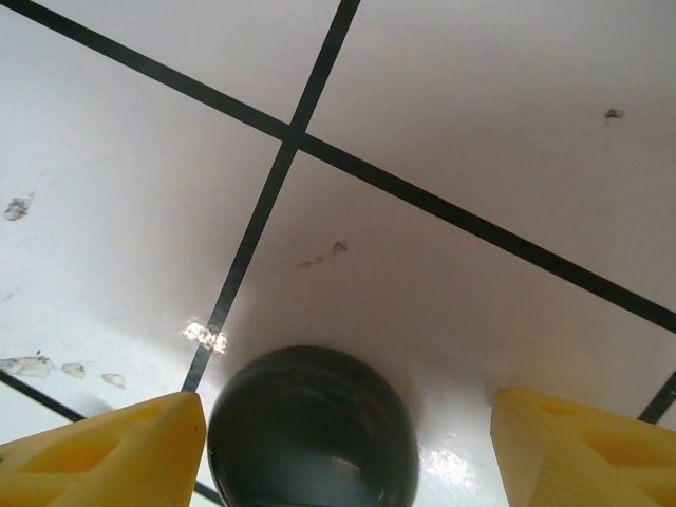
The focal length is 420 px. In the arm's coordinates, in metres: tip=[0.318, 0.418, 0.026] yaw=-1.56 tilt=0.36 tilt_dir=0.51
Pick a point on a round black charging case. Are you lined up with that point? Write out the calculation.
Round black charging case: pixel (312, 424)
Going straight down, the gripper lands at: (346, 411)
Gap right in the image ~ -0.006 m
Gap up in the image ~ 0.001 m
Image right, in the arm's axes = (cos(yaw), sin(yaw)) = (cos(-1.56), sin(-1.56)) = (0.011, -1.000)
Image up, in the arm's axes = (-sin(yaw), cos(yaw)) = (1.000, 0.011)
Move = gap right * image right + gap up * image up = -0.006 * (0.011, -1.000) + 0.001 * (1.000, 0.011) = (0.001, 0.006) m
New position = tip + move = (0.318, 0.418) + (0.001, 0.006) = (0.319, 0.424) m
Length of the move = sqrt(0.001**2 + 0.006**2) = 0.006 m
Lined up (within 0.02 m)? 0.006 < 0.02, so yes
